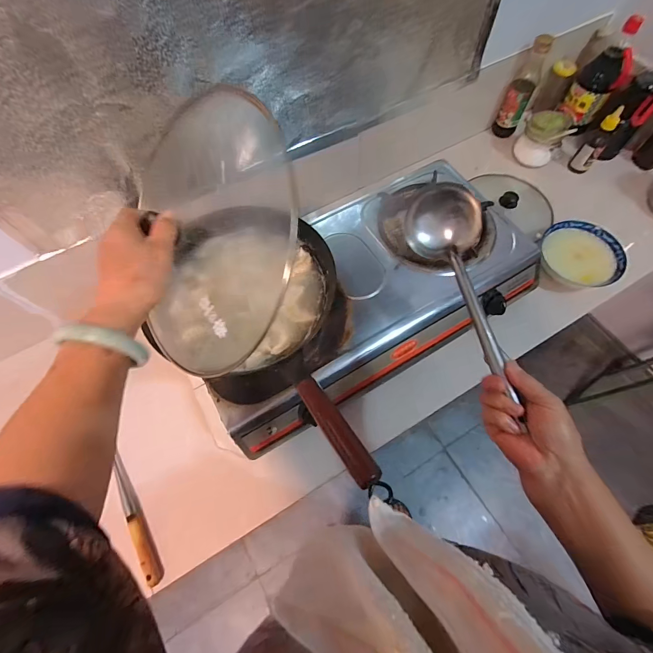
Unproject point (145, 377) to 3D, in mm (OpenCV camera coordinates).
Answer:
(-379, 108, 727)

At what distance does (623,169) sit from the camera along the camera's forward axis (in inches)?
34.56

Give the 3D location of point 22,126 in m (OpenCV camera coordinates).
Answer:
(-0.417, -0.275, 0.475)

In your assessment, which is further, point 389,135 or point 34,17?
point 389,135

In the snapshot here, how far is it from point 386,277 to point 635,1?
0.888m

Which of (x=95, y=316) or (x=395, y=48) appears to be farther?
(x=395, y=48)

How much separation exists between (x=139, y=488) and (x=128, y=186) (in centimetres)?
56.3

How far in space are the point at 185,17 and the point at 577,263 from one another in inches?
35.92

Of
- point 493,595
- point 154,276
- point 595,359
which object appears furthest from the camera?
point 595,359

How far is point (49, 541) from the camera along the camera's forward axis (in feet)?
0.703

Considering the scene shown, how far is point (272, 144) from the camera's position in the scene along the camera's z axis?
67.6cm

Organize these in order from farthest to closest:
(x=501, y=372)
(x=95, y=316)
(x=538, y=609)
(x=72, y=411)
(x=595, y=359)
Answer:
(x=595, y=359) → (x=501, y=372) → (x=95, y=316) → (x=72, y=411) → (x=538, y=609)

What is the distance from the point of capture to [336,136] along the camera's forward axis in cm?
75.8

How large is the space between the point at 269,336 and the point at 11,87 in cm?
46.0

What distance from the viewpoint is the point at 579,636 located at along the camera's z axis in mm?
213

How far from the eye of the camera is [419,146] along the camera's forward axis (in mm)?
1099

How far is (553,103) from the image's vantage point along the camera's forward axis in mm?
948

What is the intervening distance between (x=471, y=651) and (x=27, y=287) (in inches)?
33.74

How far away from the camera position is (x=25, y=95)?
452mm

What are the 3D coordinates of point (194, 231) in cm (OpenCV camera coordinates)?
(-23.0, -16.6, 60.1)

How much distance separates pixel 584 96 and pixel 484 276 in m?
0.610

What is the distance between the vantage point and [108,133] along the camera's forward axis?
1.757 feet

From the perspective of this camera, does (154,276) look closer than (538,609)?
No
